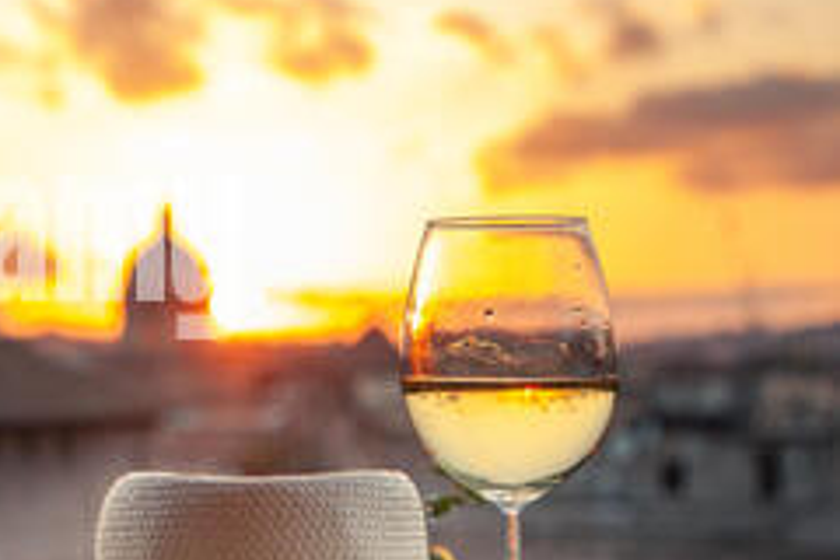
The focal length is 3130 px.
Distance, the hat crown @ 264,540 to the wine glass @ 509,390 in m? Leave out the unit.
0.13
